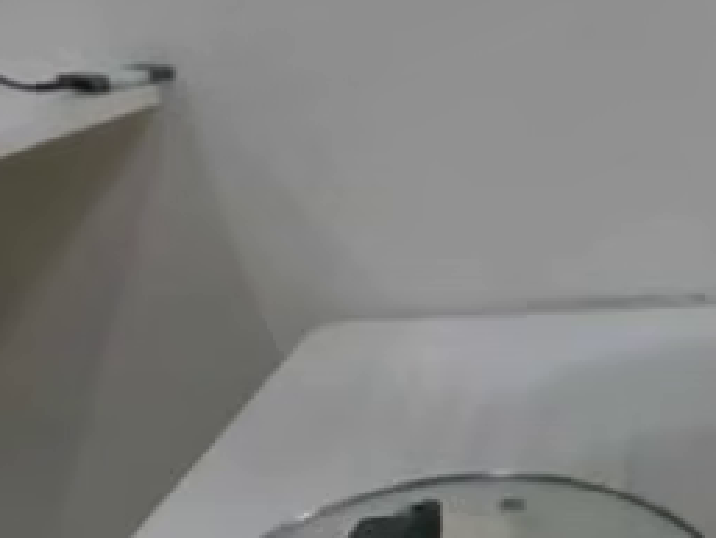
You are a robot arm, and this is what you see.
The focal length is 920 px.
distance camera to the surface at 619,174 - 69.8 cm
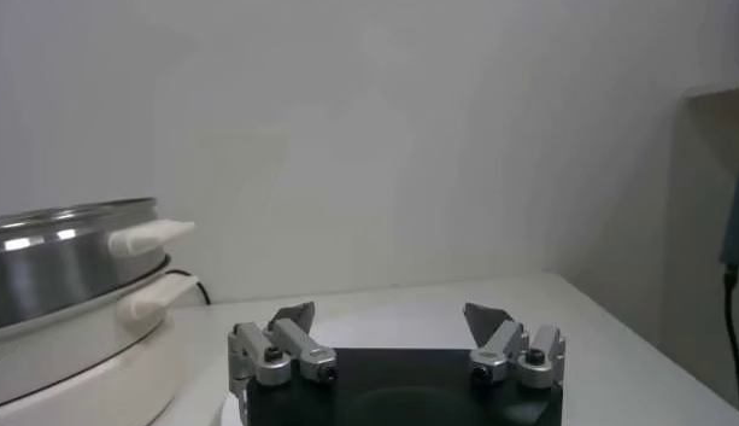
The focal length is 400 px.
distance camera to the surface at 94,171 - 72.4 cm
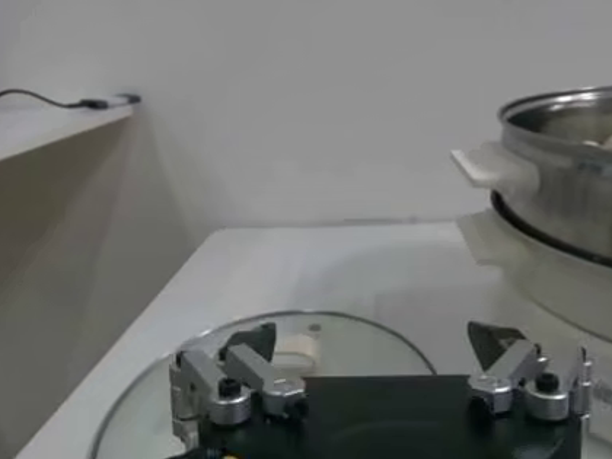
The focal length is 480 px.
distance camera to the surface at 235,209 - 78.5 cm
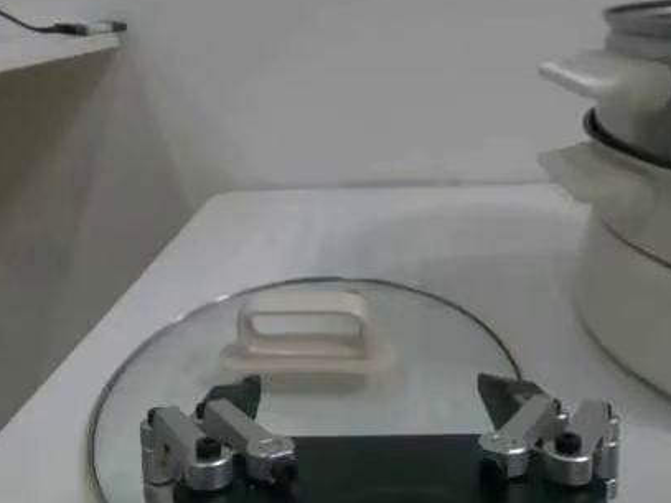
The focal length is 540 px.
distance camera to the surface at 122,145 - 73.5 cm
